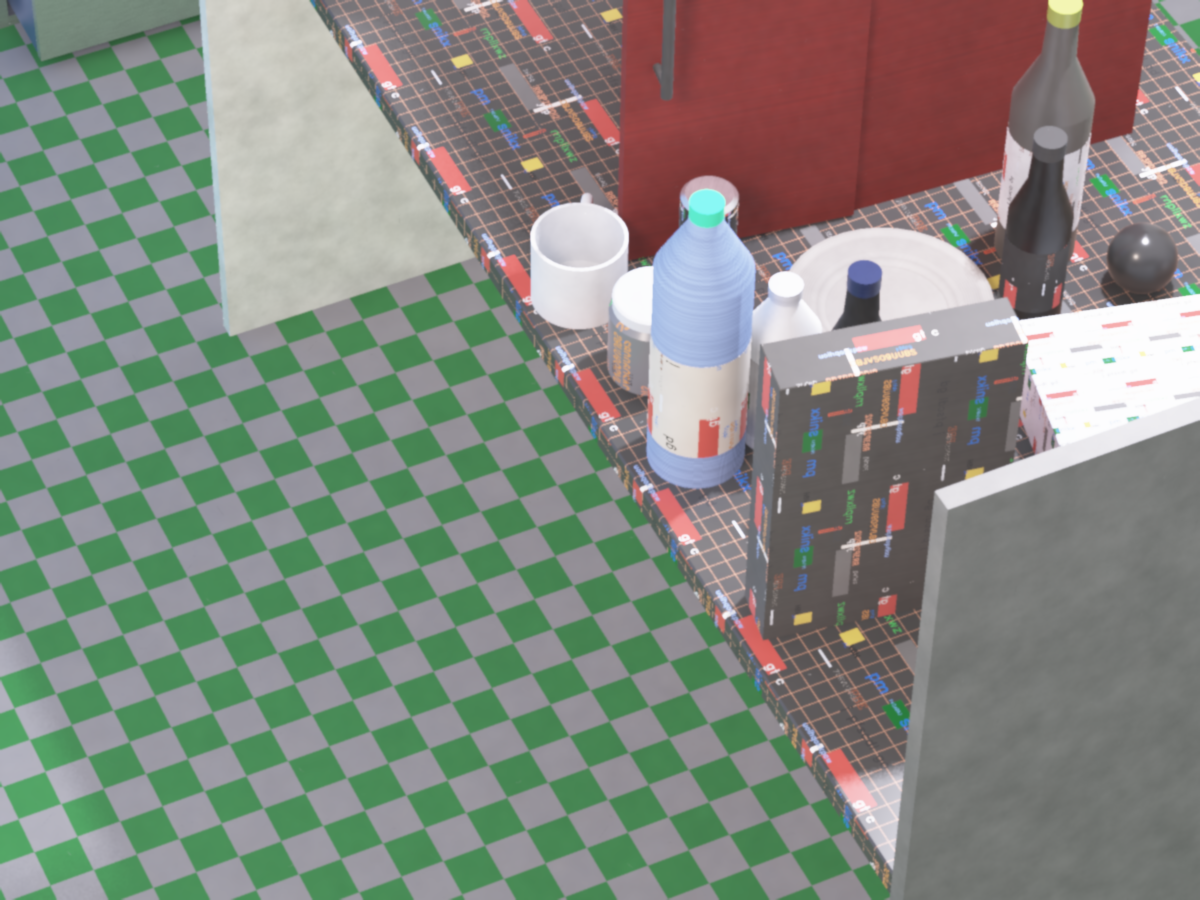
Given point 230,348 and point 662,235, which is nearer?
point 662,235

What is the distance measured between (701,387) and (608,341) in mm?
184

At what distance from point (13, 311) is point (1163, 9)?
153.4cm

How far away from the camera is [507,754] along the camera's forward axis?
4.43m

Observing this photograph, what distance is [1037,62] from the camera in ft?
12.14

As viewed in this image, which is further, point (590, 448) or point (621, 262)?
point (590, 448)

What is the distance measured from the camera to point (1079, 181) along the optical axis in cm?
377.9

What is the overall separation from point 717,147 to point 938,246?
9.44 inches

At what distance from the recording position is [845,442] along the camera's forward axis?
3.37 metres

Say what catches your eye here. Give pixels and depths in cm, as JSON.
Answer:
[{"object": "box", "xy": [871, 457], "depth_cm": 339.5}, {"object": "bottle", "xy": [1038, 233], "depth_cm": 368.0}]

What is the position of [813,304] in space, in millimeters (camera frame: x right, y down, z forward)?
(198, -135, 3799)

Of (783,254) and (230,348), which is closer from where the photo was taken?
(783,254)

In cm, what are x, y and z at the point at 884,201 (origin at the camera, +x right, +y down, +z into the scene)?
(27.1, -23.7, 390.7)

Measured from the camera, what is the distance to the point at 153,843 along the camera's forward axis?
4.35 m

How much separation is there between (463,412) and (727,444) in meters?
1.19

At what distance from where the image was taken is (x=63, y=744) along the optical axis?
4.43 meters

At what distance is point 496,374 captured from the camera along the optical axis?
15.819 feet

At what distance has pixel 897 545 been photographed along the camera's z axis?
11.446ft
